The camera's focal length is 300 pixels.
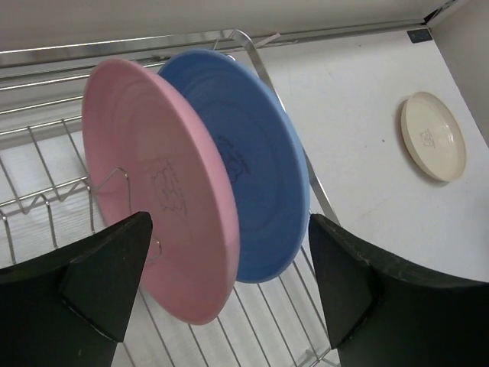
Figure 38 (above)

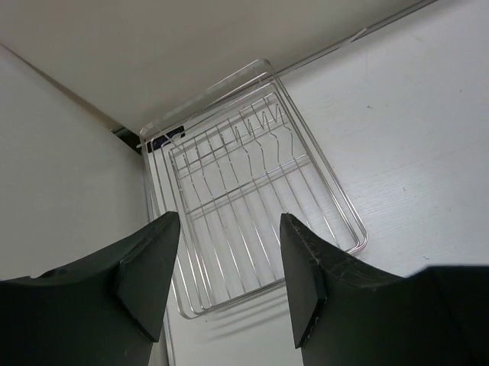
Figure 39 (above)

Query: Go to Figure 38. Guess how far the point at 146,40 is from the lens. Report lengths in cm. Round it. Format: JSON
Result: {"result_cm": 35}
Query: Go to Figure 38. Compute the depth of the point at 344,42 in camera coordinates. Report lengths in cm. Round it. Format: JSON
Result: {"result_cm": 59}
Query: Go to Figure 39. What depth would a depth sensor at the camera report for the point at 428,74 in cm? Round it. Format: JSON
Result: {"result_cm": 56}
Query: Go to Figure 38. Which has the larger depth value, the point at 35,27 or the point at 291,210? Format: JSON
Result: {"result": "point at 35,27"}
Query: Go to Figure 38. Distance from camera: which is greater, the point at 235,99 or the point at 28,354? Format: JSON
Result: {"result": "point at 235,99"}
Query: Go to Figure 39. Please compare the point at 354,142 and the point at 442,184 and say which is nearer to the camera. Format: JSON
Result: {"result": "point at 442,184"}
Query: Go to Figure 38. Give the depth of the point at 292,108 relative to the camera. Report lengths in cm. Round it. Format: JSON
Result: {"result_cm": 48}
